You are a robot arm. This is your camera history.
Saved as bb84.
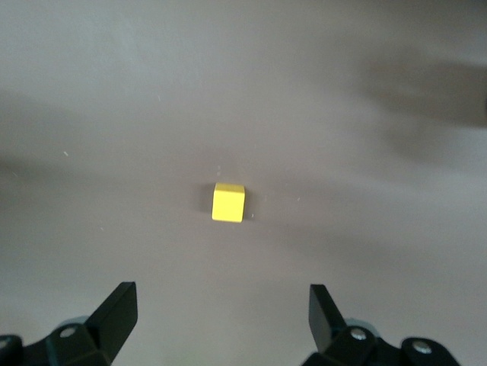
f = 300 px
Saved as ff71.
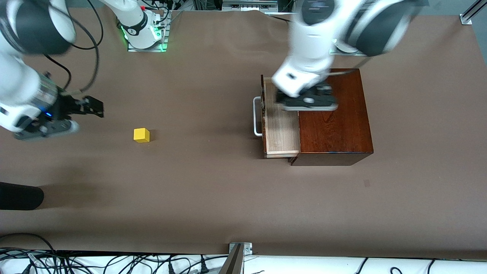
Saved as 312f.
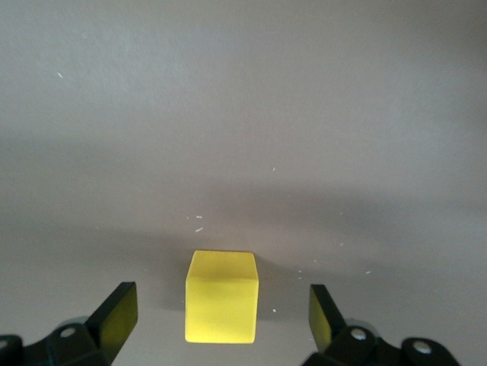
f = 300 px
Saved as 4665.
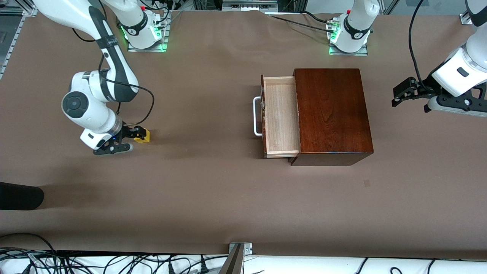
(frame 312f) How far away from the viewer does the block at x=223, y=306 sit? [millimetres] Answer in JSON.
{"estimate_mm": 201}
